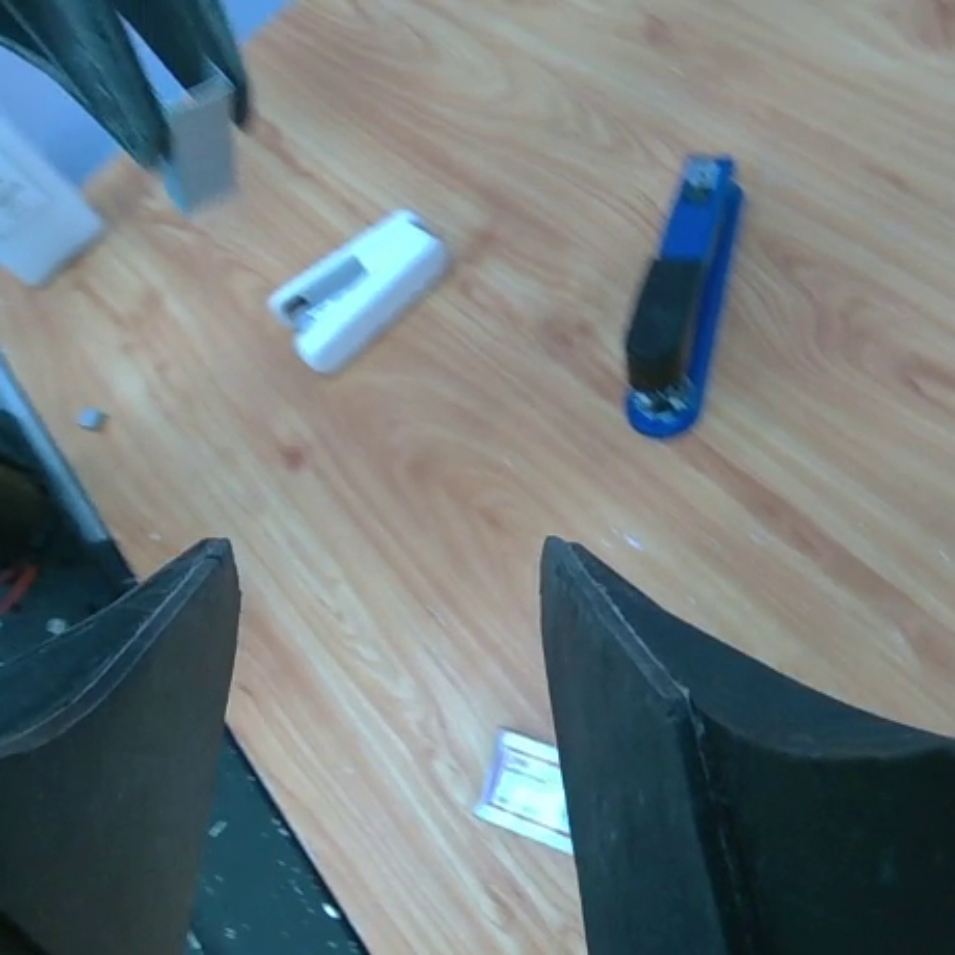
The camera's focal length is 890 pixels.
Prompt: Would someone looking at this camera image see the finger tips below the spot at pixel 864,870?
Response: no

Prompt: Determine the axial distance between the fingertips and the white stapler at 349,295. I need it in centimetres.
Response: 31.7 cm

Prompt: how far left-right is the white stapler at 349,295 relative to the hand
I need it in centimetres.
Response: left 2.2 cm

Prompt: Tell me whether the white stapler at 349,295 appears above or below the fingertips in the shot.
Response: above

